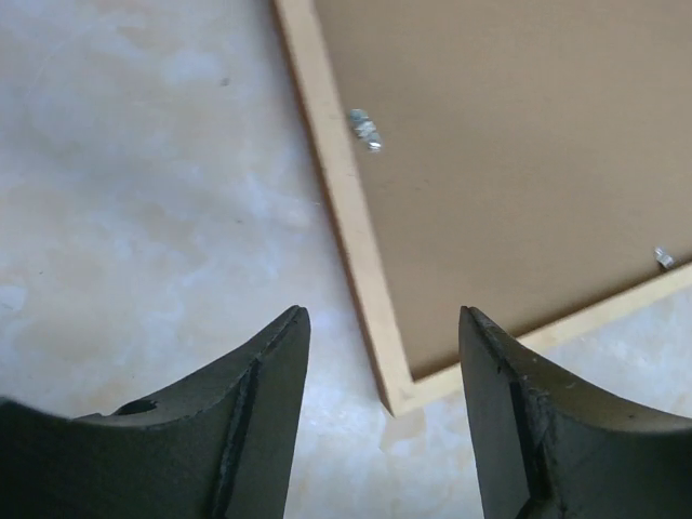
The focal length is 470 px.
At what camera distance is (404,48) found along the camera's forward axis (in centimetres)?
23.2

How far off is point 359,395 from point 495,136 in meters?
0.162

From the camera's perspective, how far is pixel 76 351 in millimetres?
220

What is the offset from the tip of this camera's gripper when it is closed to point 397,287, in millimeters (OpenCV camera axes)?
(16, -4, 104)

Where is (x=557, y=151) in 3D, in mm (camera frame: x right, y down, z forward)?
(124, -63, 263)

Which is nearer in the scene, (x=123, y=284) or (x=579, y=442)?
(x=579, y=442)

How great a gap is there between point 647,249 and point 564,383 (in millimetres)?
258

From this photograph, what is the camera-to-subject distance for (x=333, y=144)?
0.221m

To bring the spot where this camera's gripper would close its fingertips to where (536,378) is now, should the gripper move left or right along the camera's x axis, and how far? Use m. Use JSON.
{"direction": "right", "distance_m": 0.025}

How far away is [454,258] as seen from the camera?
258 mm

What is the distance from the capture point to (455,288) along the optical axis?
26.0 centimetres

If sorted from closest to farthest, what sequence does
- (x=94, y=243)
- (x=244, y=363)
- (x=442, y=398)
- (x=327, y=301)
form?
1. (x=244, y=363)
2. (x=94, y=243)
3. (x=327, y=301)
4. (x=442, y=398)

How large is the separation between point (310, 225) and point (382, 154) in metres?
0.052

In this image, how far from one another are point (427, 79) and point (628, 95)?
0.434 ft

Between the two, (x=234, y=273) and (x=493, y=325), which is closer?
(x=493, y=325)

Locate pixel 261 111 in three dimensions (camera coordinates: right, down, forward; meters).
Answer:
(-0.040, -0.070, 0.224)

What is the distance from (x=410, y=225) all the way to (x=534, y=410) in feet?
0.589

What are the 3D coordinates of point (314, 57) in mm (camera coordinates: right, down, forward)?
(-14, -92, 214)

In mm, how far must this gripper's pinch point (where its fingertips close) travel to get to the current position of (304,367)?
29

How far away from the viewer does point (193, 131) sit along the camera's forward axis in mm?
218

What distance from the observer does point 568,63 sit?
0.257 meters

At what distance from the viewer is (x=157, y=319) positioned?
8.94 inches

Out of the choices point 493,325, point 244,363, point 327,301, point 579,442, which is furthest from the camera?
point 327,301

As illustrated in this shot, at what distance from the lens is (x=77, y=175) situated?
8.25 inches

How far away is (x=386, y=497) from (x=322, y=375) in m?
0.090

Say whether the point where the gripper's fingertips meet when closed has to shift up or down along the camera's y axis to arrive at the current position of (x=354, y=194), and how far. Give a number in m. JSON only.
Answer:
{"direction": "up", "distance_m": 0.051}

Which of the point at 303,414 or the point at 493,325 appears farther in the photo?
the point at 303,414
